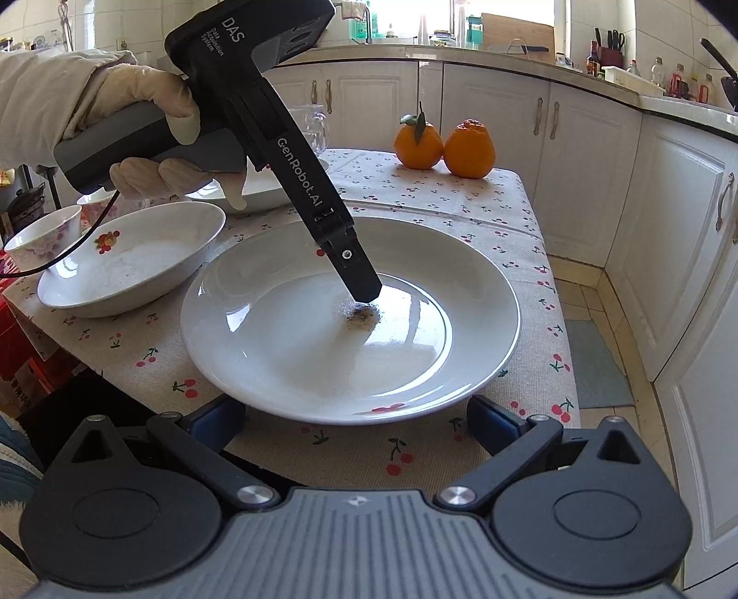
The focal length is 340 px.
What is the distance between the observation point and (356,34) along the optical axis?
1261 mm

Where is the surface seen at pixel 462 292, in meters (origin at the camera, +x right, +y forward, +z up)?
(0.063, 0.199, 0.015)

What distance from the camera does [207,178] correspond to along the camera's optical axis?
17.1cm

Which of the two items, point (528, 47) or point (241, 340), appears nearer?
point (241, 340)

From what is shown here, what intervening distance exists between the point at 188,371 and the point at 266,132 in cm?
12.9

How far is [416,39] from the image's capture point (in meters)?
1.20

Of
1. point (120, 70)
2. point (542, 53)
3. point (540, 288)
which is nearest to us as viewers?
point (120, 70)

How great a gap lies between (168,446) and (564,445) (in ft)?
0.32

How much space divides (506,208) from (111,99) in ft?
1.32

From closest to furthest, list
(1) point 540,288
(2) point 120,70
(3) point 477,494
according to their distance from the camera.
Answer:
(3) point 477,494 → (2) point 120,70 → (1) point 540,288

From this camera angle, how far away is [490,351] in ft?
0.46

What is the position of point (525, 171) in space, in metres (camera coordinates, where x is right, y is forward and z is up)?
(0.602, 1.055, 0.524)

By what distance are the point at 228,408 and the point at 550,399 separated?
0.15m

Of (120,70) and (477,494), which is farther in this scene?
(120,70)

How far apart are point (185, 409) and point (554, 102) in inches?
50.71

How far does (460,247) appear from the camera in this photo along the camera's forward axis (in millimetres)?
213

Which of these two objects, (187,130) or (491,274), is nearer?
(187,130)

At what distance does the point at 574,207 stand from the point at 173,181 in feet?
4.33

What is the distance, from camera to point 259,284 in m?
0.20

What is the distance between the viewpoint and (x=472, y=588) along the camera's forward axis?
35 mm

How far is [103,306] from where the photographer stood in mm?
177

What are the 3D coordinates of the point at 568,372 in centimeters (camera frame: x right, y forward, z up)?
(12.2, 17.0, -3.2)

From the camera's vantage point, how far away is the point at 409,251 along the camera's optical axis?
0.23 meters
